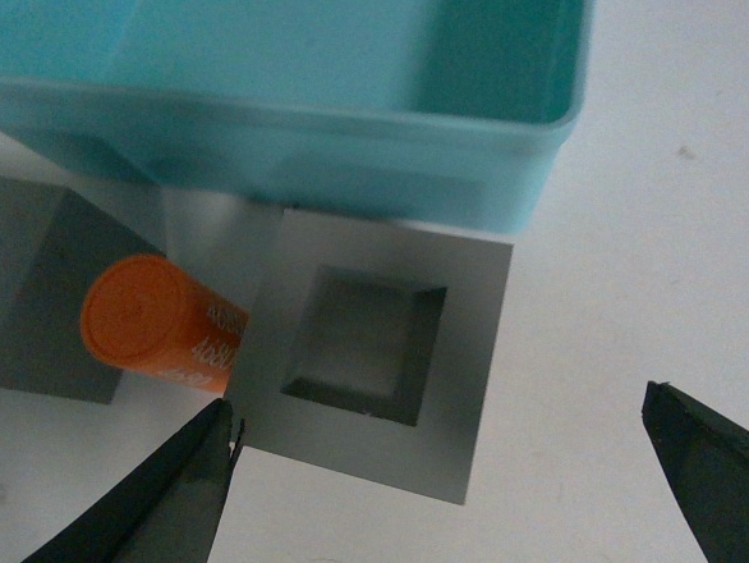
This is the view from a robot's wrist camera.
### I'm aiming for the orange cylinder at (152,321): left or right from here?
It's left for the orange cylinder at (152,321).

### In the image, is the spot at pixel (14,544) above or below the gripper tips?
The spot at pixel (14,544) appears below the gripper tips in the image.

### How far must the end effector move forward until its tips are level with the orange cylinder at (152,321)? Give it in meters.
0.088 meters in the pointing direction.

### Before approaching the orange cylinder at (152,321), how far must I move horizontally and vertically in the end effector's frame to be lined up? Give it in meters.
It's 0.095 meters left and 0.040 meters down in the gripper's frame.

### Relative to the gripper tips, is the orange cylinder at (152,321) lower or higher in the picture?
In the picture, the orange cylinder at (152,321) appears higher than the gripper tips.

